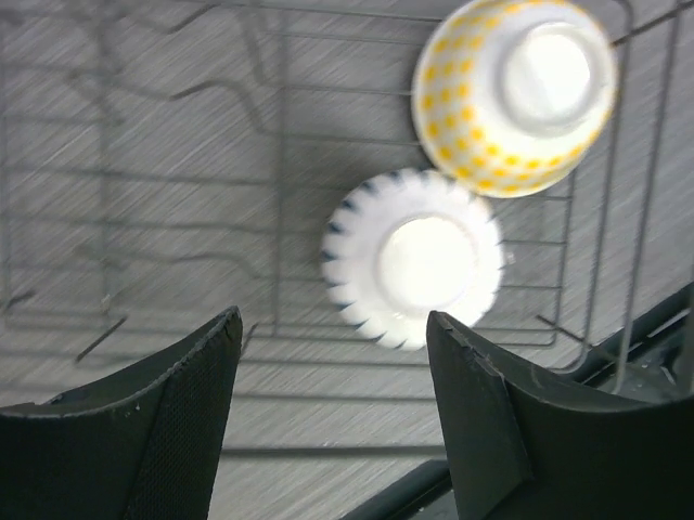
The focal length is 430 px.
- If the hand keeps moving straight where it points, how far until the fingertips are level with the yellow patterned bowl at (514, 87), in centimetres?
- 12.2 centimetres
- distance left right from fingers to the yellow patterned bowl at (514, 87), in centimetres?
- Right by 8.8 centimetres
